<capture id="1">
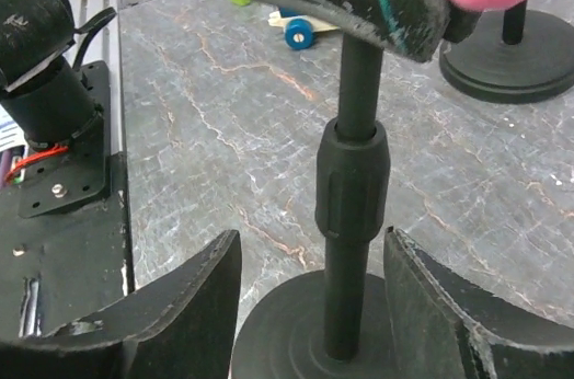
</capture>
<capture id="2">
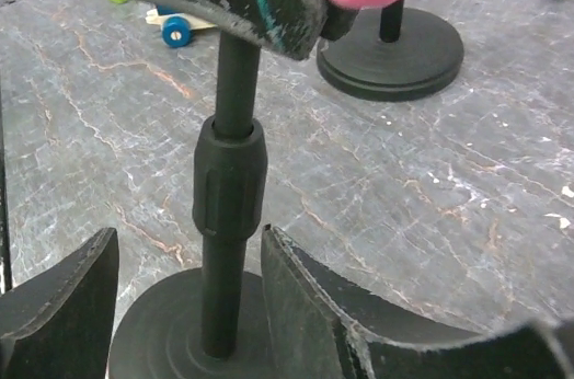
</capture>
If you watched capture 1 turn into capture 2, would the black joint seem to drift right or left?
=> Left
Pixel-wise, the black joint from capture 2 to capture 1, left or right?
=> Right
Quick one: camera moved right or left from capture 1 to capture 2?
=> Right
